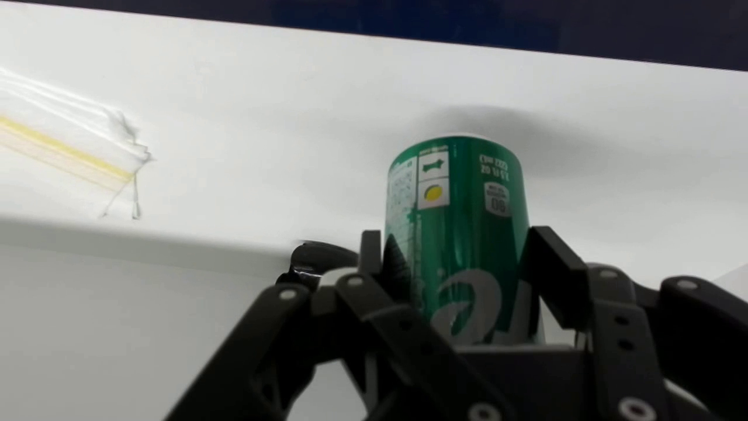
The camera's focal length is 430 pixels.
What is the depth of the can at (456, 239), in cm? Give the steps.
Physical span ~ 4.9 cm
Edge pixels: (385, 236), (524, 242)
Span in the image = sqrt((524 - 385)**2 + (242 - 236)**2) = 139 px
Depth = focal length * physical span / span in the image = 430 * 4.9 / 139 = 15.2 cm
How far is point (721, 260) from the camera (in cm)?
29.9
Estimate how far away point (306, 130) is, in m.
0.238
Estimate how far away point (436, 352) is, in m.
0.084
